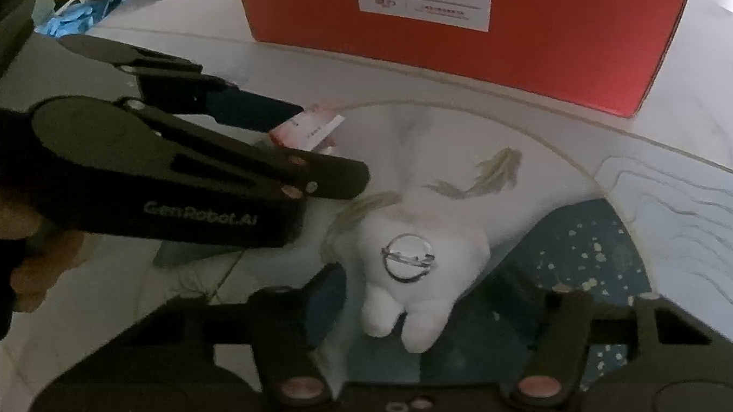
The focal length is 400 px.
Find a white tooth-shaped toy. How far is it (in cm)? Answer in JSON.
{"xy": [423, 256], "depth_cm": 13.2}
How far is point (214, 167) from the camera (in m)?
0.102
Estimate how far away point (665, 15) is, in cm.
15.9
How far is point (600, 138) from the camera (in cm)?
21.2
